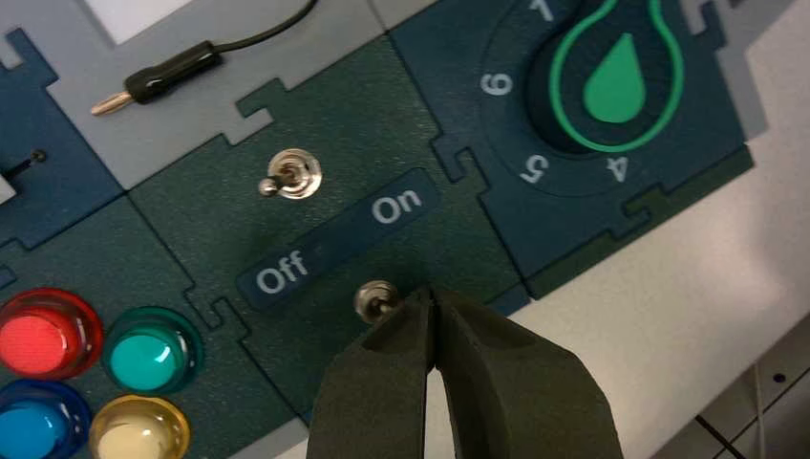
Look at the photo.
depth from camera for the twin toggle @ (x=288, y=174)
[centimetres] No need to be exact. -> ~13 cm
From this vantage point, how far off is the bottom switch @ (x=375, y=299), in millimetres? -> ~145 mm
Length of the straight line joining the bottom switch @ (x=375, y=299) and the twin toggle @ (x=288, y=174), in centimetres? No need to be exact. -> ~5 cm
